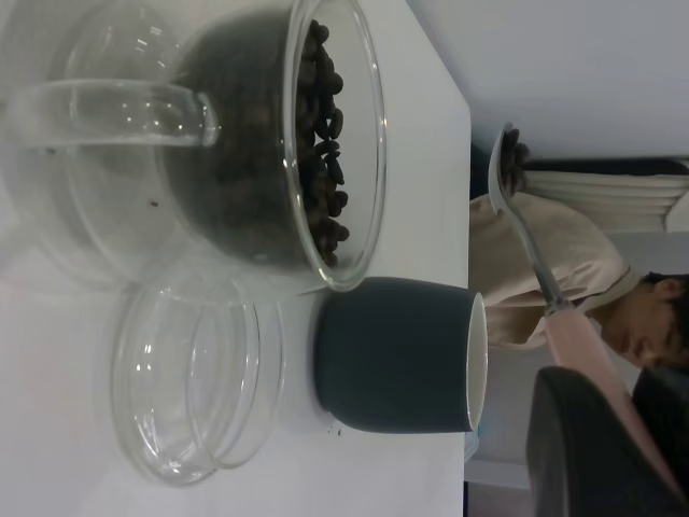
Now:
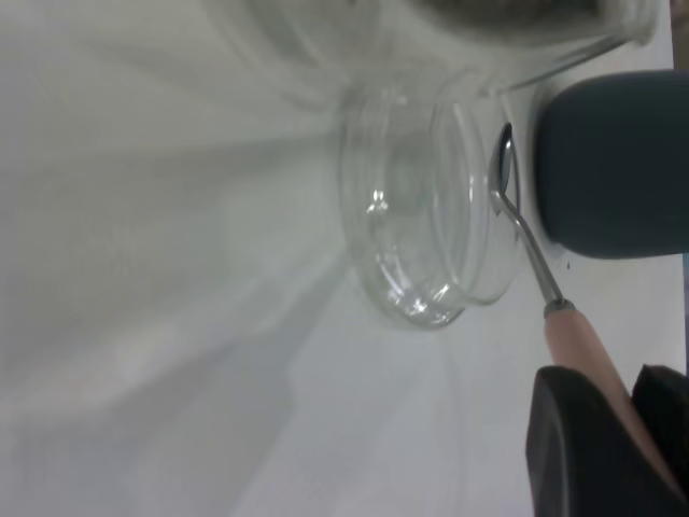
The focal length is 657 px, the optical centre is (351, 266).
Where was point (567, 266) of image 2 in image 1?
[338, 433]
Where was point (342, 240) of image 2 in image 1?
[106, 401]
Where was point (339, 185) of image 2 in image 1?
[112, 354]
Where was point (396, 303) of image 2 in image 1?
[150, 461]
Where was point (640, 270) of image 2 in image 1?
[415, 442]
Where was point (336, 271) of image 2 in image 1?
[94, 429]
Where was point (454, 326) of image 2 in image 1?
[210, 485]
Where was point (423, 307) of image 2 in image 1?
[176, 466]
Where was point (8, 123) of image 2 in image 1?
out of view
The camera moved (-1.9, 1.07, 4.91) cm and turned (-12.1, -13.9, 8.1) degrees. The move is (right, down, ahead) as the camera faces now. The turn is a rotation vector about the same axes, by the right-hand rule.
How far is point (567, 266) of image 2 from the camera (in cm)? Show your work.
Match in image 1: (338, 433)
Lens distortion: small
Without the rotation = (338, 433) rotated by (12.1, 13.9, -8.1) degrees = (512, 282)
Parallax in x = 512 - 567 = -55 px
Pixels from centre = 512 - 351 = 161 px
Depth = (focal length · move right - pixels from centre · move ahead) / parallax = (657 · (-1.9) - 161 · 4.91) / (-55) = (-1248.3 - 790.51) / (-55) = -2038.81 / (-55) = 37.1 cm
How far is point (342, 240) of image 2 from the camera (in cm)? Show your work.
Match in image 1: (106, 401)
Lens distortion: small
Without the rotation = (106, 401) rotated by (12.1, 13.9, -8.1) degrees = (289, 276)
Parallax in x = 289 - 342 = -53 px
Pixels from centre = 289 - 351 = -62 px
Depth = (focal length · move right - pixels from centre · move ahead) / parallax = (657 · (-1.9) - (-62) · 4.91) / (-53) = (-1248.3 - (-304.42)) / (-53) = -943.88 / (-53) = 17.8 cm
